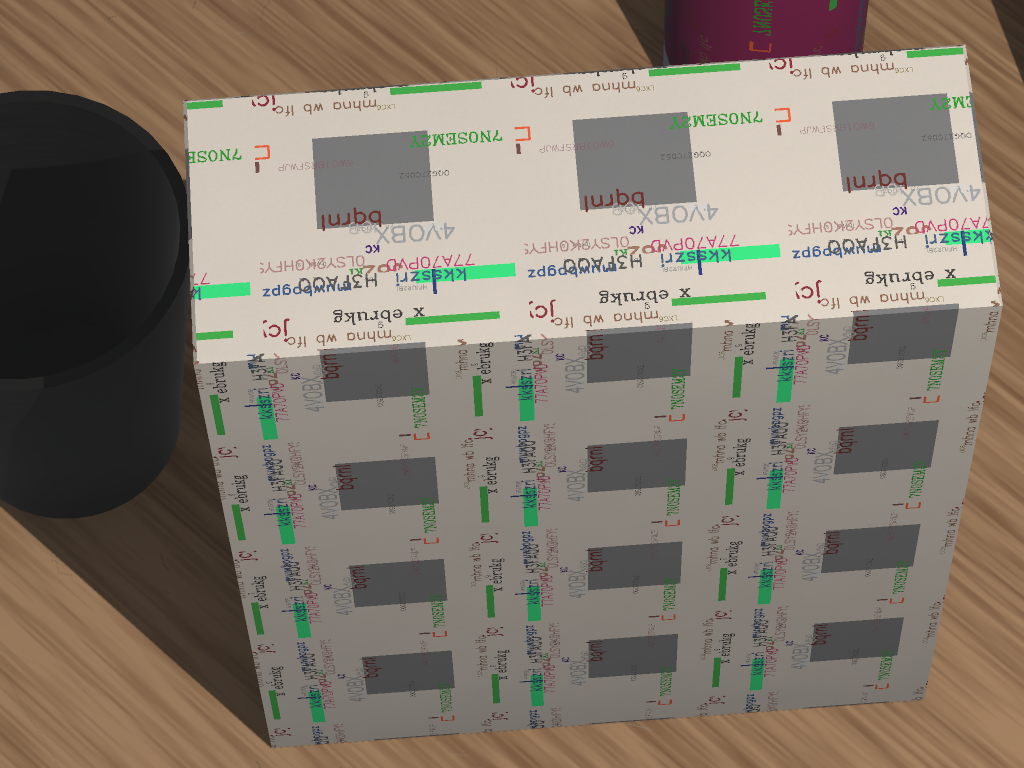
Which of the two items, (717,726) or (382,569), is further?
(717,726)

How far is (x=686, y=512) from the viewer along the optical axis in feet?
2.83

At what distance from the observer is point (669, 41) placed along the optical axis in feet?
3.37

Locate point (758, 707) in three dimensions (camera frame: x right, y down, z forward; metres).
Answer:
(0.060, 0.079, 0.969)

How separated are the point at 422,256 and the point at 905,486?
13.2 cm

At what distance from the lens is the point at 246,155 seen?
80.2cm

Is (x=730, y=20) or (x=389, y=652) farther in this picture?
(x=730, y=20)

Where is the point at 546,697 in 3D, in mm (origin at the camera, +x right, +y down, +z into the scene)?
(8, 75, 953)

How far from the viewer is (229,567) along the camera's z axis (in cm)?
99.2

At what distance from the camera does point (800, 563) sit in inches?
35.11

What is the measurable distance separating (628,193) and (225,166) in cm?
8.2

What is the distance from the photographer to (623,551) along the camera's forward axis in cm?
87.9

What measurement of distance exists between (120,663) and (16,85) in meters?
0.17

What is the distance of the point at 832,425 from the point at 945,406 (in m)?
0.02

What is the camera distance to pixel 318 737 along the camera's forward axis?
96.6 centimetres

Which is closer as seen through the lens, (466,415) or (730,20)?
(466,415)

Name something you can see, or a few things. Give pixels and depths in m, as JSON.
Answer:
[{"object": "box", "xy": [592, 387], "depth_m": 0.804}]

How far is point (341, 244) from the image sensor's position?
792mm
